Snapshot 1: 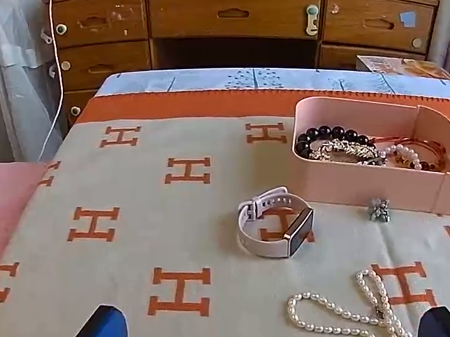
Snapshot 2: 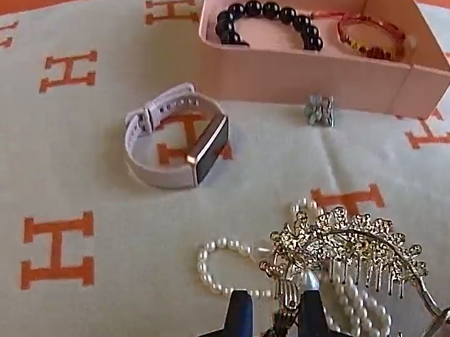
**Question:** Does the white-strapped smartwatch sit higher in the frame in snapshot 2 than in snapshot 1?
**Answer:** yes

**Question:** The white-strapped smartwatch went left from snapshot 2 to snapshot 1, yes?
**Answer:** no

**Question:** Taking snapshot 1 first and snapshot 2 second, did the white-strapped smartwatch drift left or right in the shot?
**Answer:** left

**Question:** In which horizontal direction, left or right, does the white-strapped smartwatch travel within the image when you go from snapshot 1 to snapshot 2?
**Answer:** left

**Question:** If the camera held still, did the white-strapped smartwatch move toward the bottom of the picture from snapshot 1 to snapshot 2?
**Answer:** no

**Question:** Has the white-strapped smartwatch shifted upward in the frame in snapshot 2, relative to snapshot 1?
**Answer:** yes

